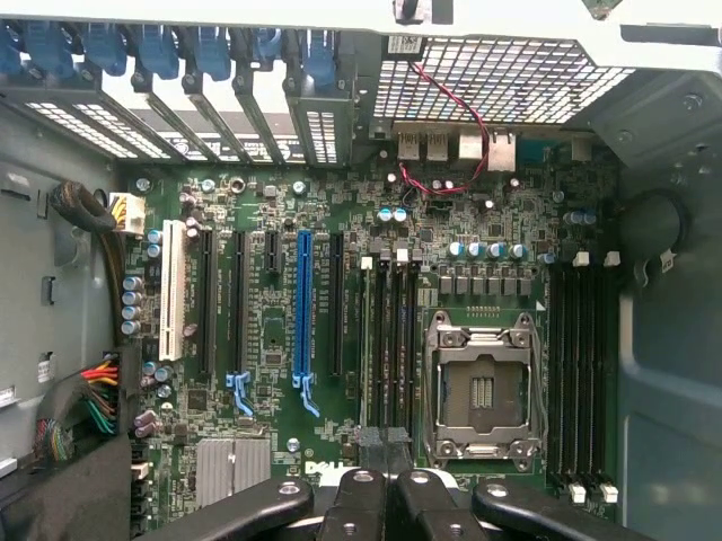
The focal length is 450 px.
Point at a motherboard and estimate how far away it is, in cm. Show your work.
Position in the image: (311, 307)
Opposite edges: (129, 339), (613, 327)
Size in pixels = √((613 - 129)² + (339 - 327)²) = 484 px
Physical size ≈ 31.9 cm
Distance from the camera = focal length · physical size / size in pixels = 450 · 31.9 / 484 = 29.7 cm
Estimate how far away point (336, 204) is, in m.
0.29
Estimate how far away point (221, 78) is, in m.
0.18
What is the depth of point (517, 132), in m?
0.27
